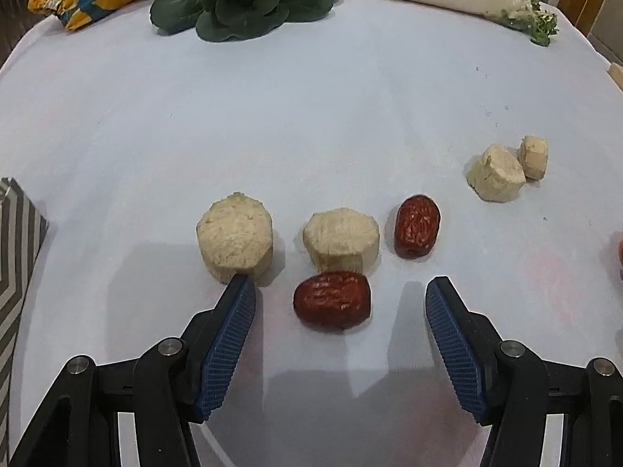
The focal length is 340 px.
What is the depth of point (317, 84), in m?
0.207
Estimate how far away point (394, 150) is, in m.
0.179
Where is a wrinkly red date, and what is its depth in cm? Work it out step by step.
Location: (332, 300)
Opposite edges: (293, 300), (370, 300)
Size in the image = 370 − 293 = 77 px
Physical size ≈ 2.7 cm
Distance from the camera = focal length × physical size ÷ size in the image = 340 × 2.7 ÷ 77 = 11.9 cm
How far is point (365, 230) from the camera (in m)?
0.124
